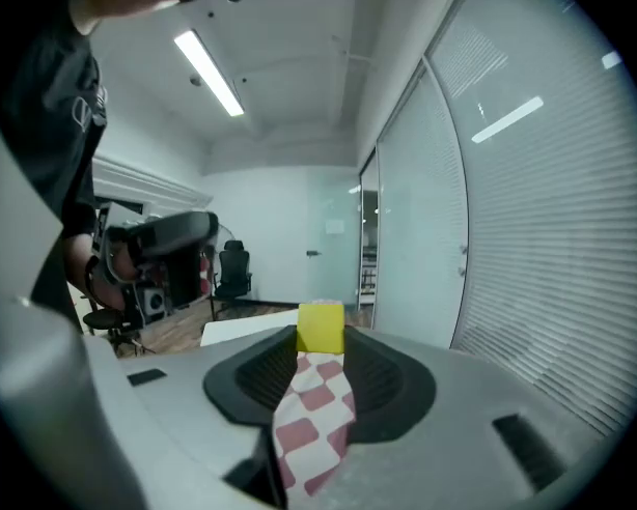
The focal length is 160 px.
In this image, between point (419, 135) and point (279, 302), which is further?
point (279, 302)

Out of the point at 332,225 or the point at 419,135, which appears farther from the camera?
the point at 332,225

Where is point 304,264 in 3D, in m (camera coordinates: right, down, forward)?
(-0.215, 0.151, 2.372)

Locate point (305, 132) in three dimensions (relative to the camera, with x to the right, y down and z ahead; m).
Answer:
(-0.228, -2.146, 2.279)

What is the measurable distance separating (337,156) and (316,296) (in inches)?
91.91

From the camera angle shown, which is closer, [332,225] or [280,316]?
[280,316]

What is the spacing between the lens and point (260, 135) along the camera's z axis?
2.284 metres

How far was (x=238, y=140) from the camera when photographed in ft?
7.586

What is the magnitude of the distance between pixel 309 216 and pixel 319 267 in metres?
0.805

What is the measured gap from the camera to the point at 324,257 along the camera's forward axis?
2355 millimetres

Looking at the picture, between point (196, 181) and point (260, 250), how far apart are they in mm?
1808

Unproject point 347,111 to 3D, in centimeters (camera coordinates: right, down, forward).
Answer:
(47.6, -238.6, 199.6)

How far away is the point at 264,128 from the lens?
89.59 inches

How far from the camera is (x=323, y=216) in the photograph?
230.8cm

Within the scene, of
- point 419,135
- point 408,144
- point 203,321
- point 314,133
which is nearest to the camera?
point 419,135

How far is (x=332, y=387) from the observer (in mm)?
338

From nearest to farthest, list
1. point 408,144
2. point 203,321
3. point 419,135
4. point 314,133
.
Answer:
point 419,135, point 408,144, point 203,321, point 314,133

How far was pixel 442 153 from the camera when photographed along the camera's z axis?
1.933 ft

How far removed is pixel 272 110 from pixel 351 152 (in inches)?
58.84

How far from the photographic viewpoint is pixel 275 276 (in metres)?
2.432

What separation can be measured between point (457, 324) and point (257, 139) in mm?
3447

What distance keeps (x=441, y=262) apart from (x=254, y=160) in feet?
9.641

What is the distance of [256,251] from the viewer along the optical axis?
2.430m
